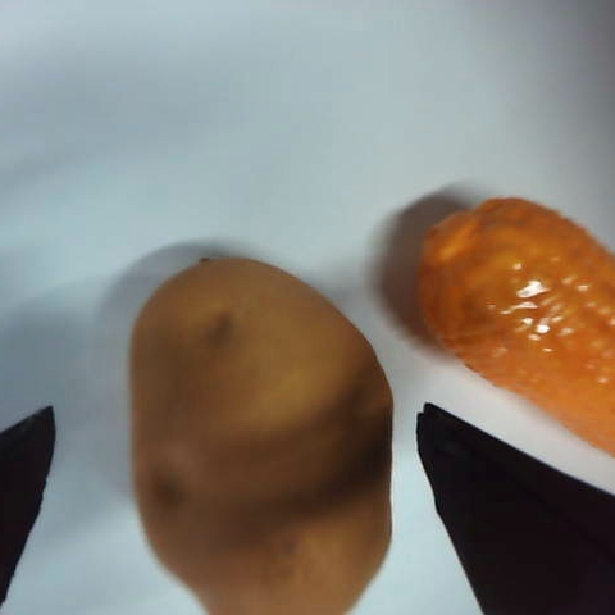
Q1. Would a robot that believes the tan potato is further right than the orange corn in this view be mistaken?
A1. Yes.

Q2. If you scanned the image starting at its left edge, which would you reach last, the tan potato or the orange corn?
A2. The orange corn.

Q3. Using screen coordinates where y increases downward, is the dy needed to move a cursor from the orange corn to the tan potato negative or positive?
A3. Positive.

